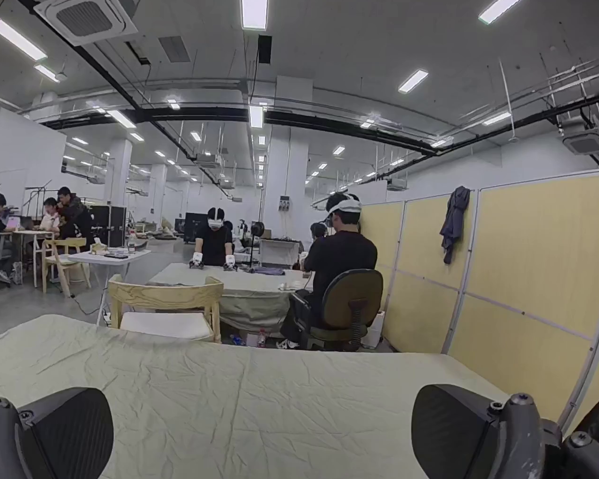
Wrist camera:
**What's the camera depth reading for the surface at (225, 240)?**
3.20 meters.

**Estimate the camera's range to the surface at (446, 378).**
0.87 meters.

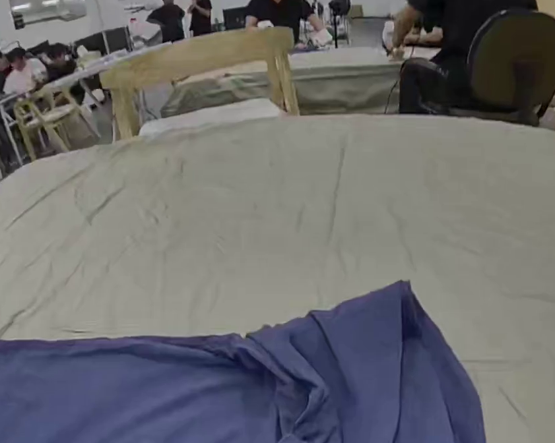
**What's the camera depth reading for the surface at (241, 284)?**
0.37 meters.

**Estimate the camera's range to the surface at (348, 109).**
1.83 meters.

